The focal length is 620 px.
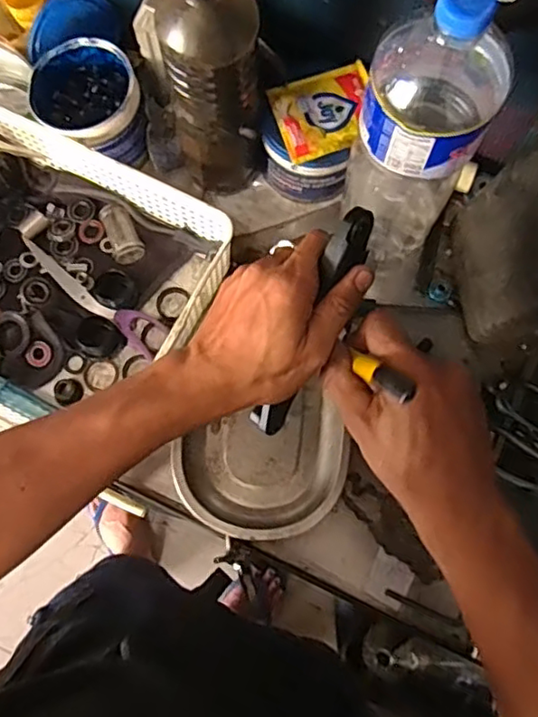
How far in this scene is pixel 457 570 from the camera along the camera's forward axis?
362 millimetres

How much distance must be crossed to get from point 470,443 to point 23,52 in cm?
54.3

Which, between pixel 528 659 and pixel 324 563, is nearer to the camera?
pixel 528 659

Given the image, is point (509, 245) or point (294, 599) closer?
point (509, 245)

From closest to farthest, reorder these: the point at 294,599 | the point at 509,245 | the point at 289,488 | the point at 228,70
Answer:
the point at 228,70, the point at 509,245, the point at 289,488, the point at 294,599

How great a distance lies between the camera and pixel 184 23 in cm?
40.1

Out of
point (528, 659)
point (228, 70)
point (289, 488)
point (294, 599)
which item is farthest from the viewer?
point (294, 599)

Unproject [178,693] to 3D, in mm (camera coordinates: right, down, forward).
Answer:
(-56, 206, 394)

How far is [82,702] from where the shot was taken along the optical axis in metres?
0.380

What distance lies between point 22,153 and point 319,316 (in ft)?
1.288

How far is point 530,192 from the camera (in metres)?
0.473

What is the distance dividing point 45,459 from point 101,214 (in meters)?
0.309

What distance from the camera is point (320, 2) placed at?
492 millimetres

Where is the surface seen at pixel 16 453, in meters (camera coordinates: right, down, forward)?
(-0.149, 0.055, 0.367)

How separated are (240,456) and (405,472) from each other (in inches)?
9.16

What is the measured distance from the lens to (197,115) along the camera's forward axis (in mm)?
504

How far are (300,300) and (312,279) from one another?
16mm

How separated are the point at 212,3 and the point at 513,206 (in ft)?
0.917

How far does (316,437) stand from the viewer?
1.871ft

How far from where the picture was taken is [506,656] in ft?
1.134

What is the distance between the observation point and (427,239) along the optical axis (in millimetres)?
604

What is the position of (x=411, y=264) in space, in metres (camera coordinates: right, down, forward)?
(0.142, -0.094, 0.608)
